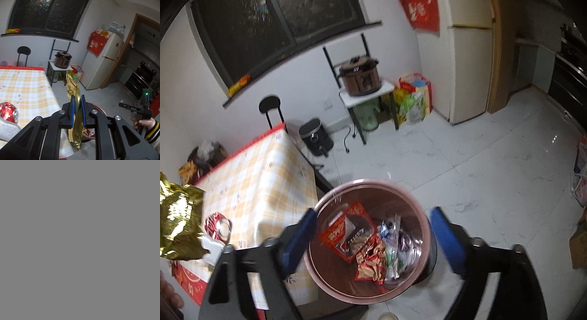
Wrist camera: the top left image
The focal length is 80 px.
The colourful bag seen at (77, 73) and the black chair seen at (24, 50) are 3.8 feet apart.
The rice cooker seen at (63, 60) is roughly 0.8 feet across.
Looking at the rice cooker seen at (63, 60) and the black chair seen at (24, 50), the camera sits closer to the black chair.
